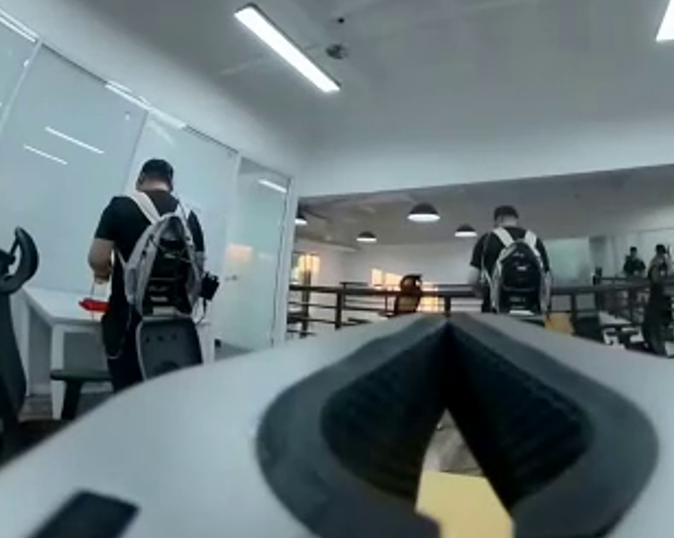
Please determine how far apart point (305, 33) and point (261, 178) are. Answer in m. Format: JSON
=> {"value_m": 1.723}
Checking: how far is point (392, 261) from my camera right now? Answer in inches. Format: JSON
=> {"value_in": 222.5}
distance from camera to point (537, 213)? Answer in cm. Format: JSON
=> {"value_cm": 449.5}
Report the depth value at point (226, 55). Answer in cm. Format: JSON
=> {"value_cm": 315.5}
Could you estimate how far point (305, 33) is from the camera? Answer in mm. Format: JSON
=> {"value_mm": 2915}
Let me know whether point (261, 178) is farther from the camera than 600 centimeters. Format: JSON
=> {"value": false}
